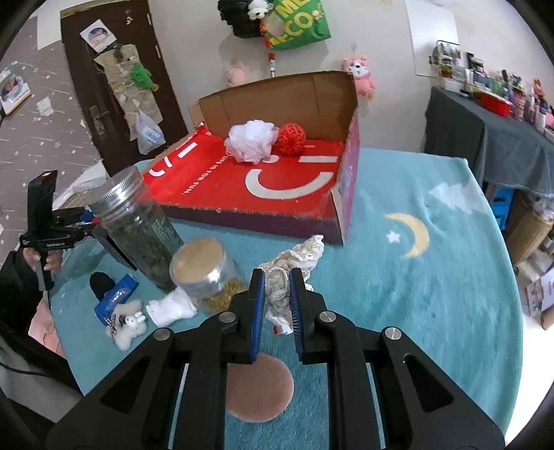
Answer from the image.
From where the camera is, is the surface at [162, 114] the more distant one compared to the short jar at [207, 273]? Yes.
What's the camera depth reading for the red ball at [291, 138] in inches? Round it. 13
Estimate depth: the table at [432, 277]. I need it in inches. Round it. 6
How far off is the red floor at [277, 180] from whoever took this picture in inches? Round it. 12
